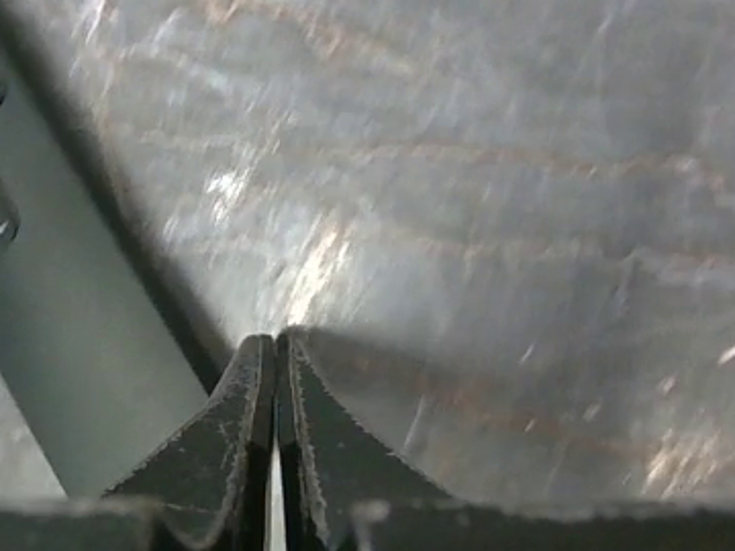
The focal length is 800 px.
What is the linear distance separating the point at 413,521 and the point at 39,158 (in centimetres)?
13.8

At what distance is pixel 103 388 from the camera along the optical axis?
0.151 meters

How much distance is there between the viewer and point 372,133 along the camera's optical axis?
0.149 meters

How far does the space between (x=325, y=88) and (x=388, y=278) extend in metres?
0.038

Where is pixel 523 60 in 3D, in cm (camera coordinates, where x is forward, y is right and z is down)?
(14.2, 2.7, -3.8)

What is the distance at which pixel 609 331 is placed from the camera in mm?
140

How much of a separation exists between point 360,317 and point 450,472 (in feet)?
0.106

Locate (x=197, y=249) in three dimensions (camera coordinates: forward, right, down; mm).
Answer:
(157, -34, -5)

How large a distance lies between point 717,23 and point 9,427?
15.8 centimetres

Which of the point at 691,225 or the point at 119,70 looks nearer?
the point at 691,225

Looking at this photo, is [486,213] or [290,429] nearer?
[290,429]

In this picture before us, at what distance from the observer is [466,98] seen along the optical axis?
145 mm

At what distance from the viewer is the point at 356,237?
0.150 meters

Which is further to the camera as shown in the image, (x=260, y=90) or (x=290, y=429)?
(x=260, y=90)

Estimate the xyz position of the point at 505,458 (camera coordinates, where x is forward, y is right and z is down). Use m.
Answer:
(0.145, 0.024, 0.032)

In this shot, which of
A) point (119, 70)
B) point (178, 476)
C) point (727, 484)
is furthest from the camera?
point (119, 70)

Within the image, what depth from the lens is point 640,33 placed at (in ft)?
0.452

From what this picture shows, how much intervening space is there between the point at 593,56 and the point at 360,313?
6.1cm

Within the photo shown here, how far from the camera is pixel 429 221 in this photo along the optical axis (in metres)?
0.147

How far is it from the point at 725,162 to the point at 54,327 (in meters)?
0.124

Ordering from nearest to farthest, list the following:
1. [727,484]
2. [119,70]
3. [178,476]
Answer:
[178,476] → [727,484] → [119,70]

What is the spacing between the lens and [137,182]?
160 mm

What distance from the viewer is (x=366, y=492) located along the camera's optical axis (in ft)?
0.264
